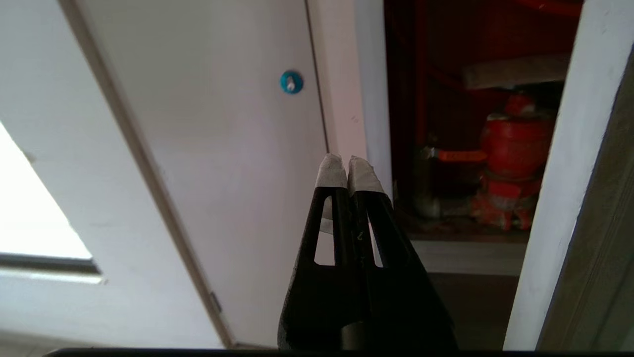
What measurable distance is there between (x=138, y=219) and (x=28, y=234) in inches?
28.65

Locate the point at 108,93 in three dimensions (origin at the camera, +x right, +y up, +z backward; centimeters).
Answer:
(-52.1, 21.1, -78.4)

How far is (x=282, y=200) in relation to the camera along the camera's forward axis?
864 mm

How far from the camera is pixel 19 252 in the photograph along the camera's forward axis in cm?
139.6

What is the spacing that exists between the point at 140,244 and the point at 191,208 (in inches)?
10.24

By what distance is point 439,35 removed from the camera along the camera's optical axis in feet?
1.758

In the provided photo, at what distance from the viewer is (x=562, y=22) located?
0.489m

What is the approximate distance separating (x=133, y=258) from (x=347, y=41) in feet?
3.307

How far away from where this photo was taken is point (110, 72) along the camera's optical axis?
0.773 metres

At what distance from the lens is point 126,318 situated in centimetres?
133.2

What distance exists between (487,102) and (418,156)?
0.522 ft

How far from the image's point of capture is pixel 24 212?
1233mm

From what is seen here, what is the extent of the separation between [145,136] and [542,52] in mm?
895

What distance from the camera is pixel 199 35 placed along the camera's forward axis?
68.3 cm

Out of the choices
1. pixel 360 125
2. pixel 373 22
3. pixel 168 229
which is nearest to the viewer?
pixel 373 22

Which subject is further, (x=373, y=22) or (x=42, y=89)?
(x=42, y=89)

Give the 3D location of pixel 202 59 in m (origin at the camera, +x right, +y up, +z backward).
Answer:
(-0.260, 0.266, -0.709)

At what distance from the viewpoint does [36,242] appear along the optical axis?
1325mm

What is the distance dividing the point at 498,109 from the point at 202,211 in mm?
795

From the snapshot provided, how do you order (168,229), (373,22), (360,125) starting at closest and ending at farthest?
(373,22), (360,125), (168,229)

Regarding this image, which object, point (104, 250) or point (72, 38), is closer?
point (72, 38)

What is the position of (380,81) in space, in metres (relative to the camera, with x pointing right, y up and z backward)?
(0.082, 0.132, -0.431)

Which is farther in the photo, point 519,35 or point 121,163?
point 121,163
